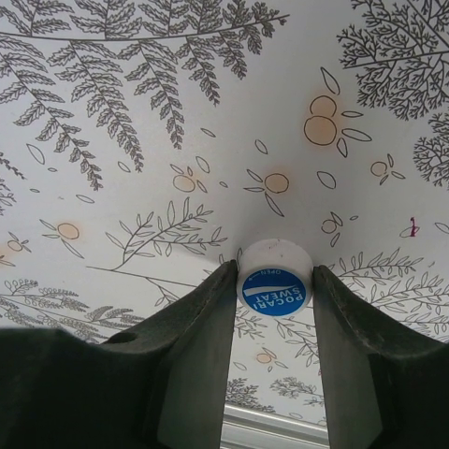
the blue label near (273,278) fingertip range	13 mm.
